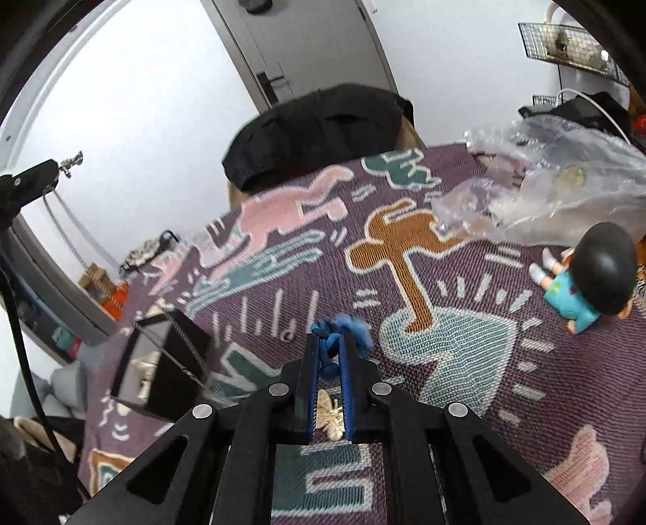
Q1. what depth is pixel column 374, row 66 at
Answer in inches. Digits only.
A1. 44.9

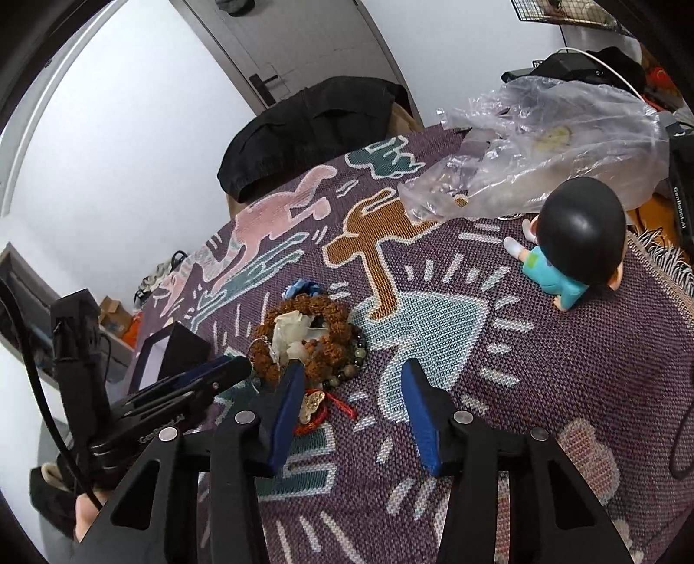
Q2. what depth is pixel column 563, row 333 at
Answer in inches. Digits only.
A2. 5.4

